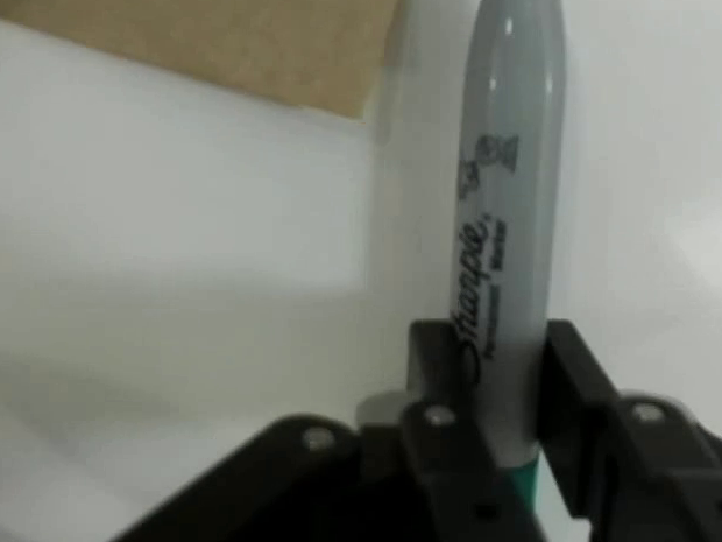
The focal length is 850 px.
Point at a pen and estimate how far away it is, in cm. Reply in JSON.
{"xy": [517, 51], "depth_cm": 14.1}
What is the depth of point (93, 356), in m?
0.186
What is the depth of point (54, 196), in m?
0.173
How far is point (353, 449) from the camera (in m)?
0.118
